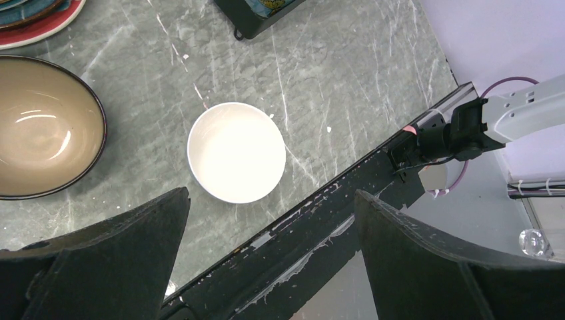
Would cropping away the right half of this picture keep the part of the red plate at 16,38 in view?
Yes
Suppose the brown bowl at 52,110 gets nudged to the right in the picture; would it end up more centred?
Yes
